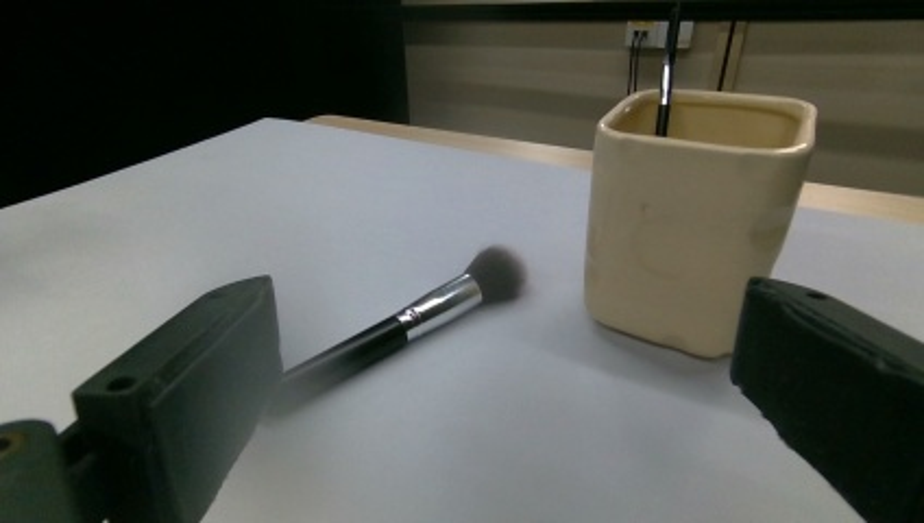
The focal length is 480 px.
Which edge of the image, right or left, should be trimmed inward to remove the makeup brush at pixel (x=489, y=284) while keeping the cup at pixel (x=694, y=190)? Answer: left
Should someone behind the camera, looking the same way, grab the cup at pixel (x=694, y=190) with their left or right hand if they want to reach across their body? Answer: left
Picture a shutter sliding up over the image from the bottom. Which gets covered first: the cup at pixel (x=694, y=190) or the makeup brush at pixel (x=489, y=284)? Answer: the makeup brush
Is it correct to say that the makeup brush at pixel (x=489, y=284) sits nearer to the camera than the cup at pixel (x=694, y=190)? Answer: no
